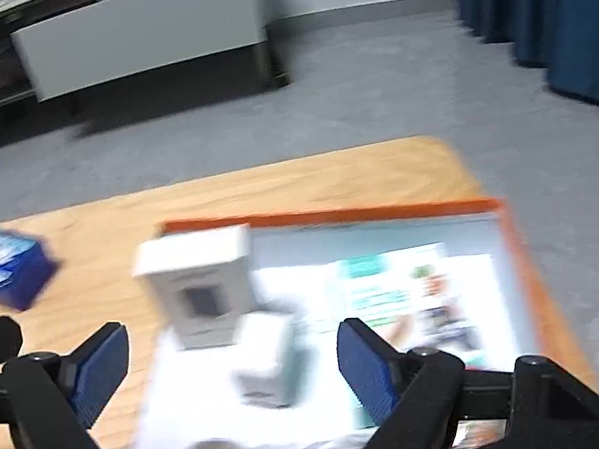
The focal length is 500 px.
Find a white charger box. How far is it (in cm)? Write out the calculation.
Position in the image: (196, 274)
Edge pixels: (154, 292), (250, 283)
Apparent size = sqrt((250 - 154)^2 + (292 - 283)^2) = 96 px
Real size ≈ 5.4 cm
Depth = focal length * real size / apparent size = 500 * 5.4 / 96 = 28.1 cm
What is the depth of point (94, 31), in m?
1.161
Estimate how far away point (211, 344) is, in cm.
30.2
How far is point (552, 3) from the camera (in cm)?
104.7
